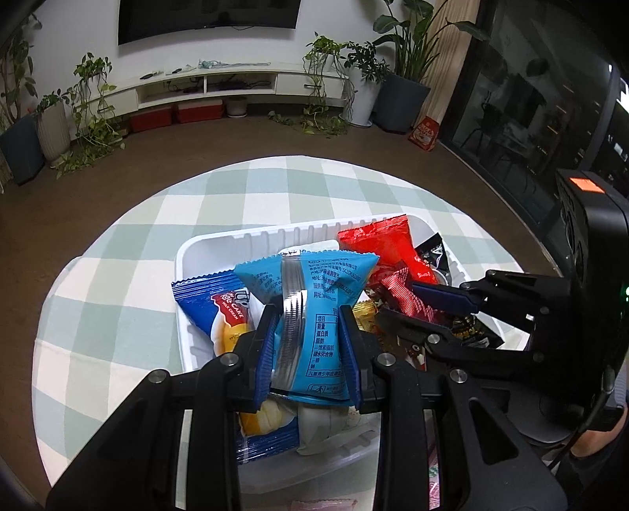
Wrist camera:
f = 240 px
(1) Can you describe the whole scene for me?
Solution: A black robot gripper holds a light blue packet over a white tray filled with colourful snack packets. The tray sits on a round table with a green-and-white checked cloth. Behind it are a low white cabinet, several potted plants and a wall-mounted screen.
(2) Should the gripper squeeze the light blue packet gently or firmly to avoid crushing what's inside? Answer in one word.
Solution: Gently
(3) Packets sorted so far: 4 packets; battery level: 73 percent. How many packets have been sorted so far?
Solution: So far, 4 packets have been sorted.
(4) Say which is more distant from the camera: the light blue snack packet at (311, 299) or the dark blue cake packet at (212, 307). Answer in a sentence.
Solution: From the camera's viewpoint, the farther of the light blue snack packet at (311, 299) and the dark blue cake packet at (212, 307) is the dark blue cake packet.
(5) Given the white tray at (252, 240) and the green-and-white checked cloth at (275, 189), return the one farther from the camera. Answer in a sentence.
Solution: Of the white tray at (252, 240) and the green-and-white checked cloth at (275, 189), the one with the larger depth is the green-and-white checked cloth.
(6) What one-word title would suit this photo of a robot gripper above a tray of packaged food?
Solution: Snacks
